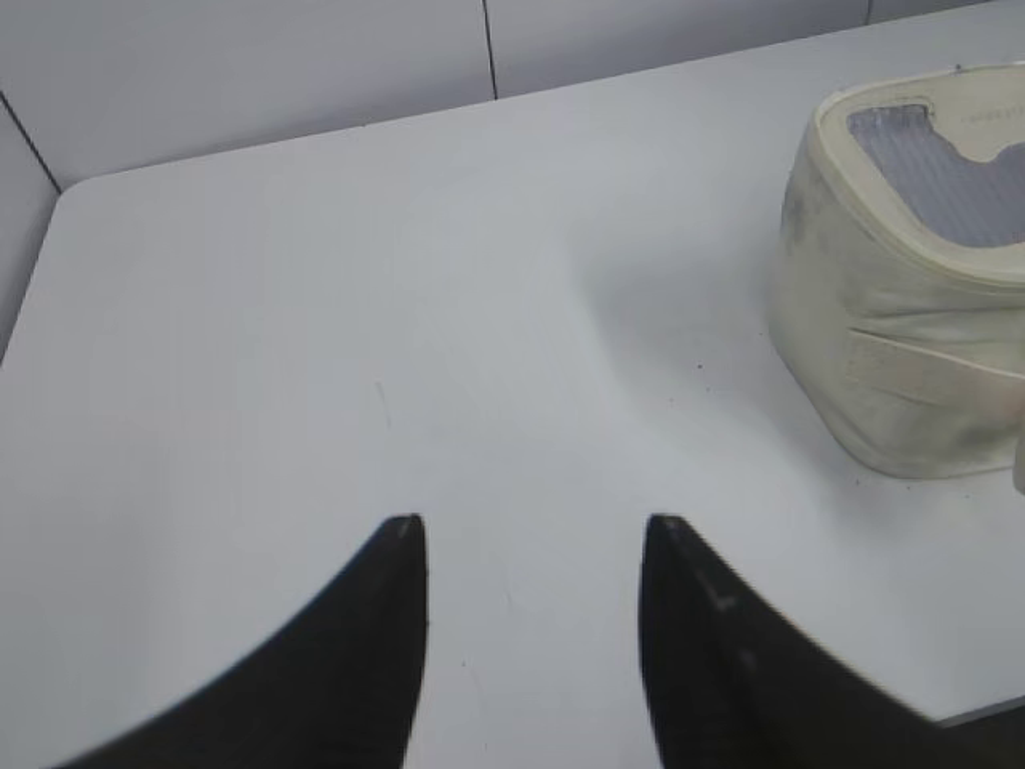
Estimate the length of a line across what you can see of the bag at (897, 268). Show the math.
Actual size ≈ 19.4 cm
Endpoints: (897, 82), (897, 475)
Size in the image = 475 − 82 = 393 px
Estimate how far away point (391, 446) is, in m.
0.445
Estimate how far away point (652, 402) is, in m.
0.451
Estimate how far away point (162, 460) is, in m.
0.453
